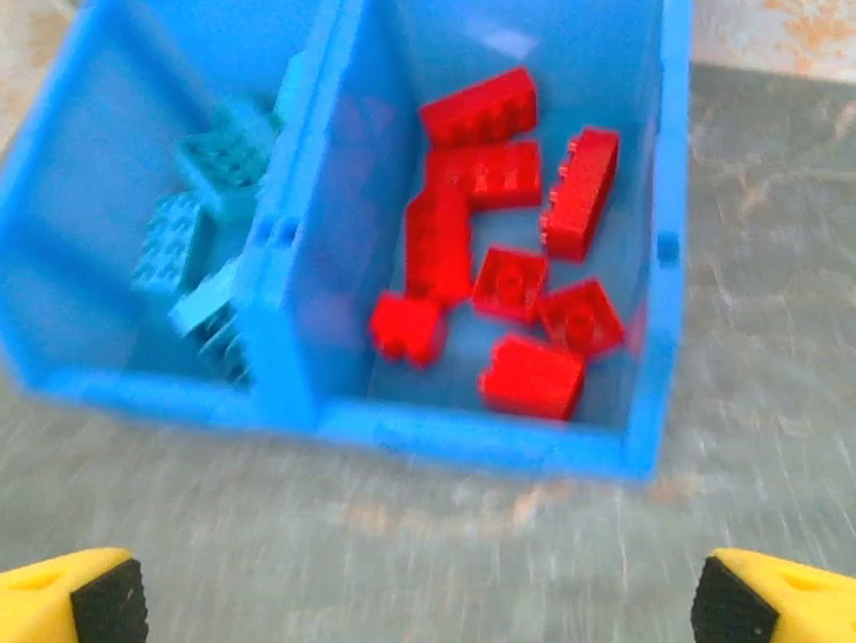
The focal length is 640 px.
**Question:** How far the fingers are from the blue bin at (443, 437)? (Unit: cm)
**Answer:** 17.4 cm

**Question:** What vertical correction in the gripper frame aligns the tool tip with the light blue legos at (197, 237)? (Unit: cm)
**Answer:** down 4.1 cm

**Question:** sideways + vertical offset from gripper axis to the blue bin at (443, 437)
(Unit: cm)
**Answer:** right 1.1 cm and down 8.2 cm

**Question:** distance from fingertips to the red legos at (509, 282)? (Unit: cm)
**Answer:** 24.0 cm

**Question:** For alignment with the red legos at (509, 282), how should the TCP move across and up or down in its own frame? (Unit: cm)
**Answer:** right 4.6 cm and down 4.3 cm

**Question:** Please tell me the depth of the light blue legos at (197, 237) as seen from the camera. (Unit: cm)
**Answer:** 38.1 cm

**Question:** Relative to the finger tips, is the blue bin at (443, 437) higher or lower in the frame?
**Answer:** higher

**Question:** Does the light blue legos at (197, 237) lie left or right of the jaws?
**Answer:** left

